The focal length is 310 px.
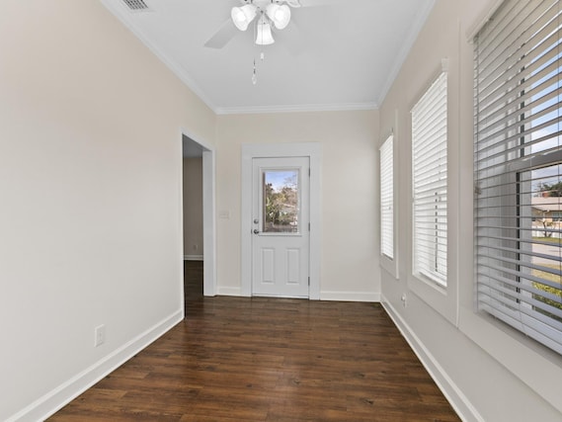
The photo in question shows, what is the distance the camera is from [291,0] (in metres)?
1.74

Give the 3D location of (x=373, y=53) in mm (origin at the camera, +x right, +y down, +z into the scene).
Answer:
(861, -1453, 2818)

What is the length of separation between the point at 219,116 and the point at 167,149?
152 cm

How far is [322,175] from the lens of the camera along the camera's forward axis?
411 centimetres

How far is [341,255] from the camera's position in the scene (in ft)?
13.4

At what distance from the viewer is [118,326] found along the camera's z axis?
7.70 feet

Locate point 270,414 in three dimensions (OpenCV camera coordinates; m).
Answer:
(-0.06, 1.17, 1.77)

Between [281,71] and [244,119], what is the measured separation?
48.9 inches

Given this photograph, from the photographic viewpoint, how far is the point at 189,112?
11.4ft

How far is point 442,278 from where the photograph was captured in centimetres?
207

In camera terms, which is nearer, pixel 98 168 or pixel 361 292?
pixel 98 168

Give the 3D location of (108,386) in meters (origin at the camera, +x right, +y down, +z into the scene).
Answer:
(-1.14, 1.17, 2.08)

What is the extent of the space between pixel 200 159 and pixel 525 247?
7.07m

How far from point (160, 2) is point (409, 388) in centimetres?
314

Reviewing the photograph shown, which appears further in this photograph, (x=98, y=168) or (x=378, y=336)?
(x=378, y=336)

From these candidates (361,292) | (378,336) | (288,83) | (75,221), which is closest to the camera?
(75,221)

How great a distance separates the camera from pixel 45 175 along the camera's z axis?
5.74ft

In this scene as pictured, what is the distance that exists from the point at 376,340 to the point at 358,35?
266 centimetres

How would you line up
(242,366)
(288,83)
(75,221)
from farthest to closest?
(288,83) → (242,366) → (75,221)

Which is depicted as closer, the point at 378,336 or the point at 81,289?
the point at 81,289

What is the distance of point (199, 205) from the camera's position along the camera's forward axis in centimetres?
762

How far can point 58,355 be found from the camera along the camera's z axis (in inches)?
72.6

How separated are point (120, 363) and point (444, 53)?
314 cm
